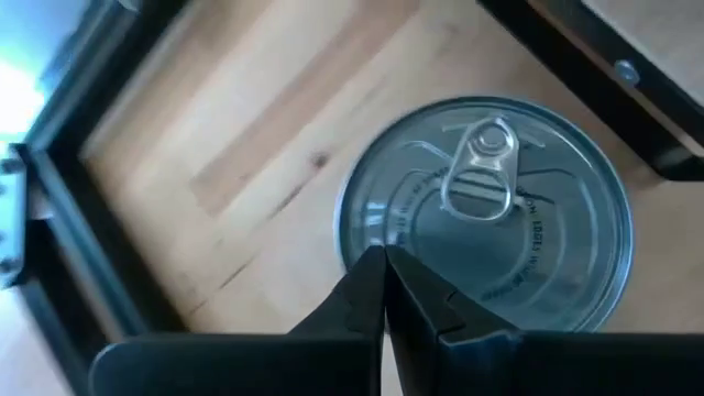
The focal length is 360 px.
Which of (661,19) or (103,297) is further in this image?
(103,297)

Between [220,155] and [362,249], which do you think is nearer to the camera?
[362,249]

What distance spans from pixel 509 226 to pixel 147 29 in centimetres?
19.5

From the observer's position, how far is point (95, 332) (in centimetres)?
19.5

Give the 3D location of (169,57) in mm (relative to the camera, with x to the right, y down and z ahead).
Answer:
(-98, -77, 189)

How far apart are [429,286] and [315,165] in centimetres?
9.9

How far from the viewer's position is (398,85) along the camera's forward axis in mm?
148

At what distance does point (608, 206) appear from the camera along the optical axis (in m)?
0.10

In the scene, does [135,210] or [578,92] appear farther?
[135,210]

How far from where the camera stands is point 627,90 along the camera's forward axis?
11.8cm

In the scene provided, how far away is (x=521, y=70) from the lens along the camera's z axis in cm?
13.2

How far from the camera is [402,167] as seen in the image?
117 mm

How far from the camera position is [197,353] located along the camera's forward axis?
0.04 meters

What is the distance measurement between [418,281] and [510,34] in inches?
4.19

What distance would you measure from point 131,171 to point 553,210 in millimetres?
210

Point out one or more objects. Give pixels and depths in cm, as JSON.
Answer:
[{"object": "lone tin", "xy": [490, 215], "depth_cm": 11.1}]

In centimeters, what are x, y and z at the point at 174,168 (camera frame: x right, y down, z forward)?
(-9.7, -1.8, 19.1)

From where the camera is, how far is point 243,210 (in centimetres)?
17.7
